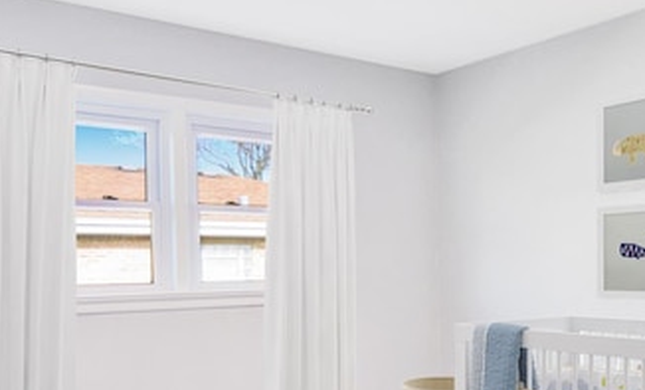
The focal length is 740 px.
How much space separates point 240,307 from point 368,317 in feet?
2.55

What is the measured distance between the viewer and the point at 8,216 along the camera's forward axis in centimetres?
301

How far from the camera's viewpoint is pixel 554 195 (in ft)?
11.9

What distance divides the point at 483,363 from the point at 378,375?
4.56ft

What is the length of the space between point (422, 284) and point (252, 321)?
1.12 meters

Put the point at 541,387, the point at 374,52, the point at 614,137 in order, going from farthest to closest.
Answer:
the point at 374,52, the point at 614,137, the point at 541,387

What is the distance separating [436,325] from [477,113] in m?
1.28

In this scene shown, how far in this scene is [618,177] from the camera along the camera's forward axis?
3.32 metres

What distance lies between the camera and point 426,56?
4090 mm

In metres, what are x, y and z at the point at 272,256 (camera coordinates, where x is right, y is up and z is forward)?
(-0.24, -0.30, 3.58)

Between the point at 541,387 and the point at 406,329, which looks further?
the point at 406,329

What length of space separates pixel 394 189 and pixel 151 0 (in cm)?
167

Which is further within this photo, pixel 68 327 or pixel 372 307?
pixel 372 307

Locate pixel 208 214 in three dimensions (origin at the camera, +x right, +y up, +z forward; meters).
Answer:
(-0.56, -0.11, 3.77)

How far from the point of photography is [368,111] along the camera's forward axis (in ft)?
13.1

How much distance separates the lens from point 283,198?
3.64 m

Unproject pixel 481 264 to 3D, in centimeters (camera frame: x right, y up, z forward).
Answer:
(90, -39, 408)

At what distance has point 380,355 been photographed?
4133mm

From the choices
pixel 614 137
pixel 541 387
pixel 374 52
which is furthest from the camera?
pixel 374 52

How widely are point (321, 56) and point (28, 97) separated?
154 centimetres

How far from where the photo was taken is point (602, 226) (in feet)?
11.1

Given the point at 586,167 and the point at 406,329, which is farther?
the point at 406,329

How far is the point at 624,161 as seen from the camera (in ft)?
10.8
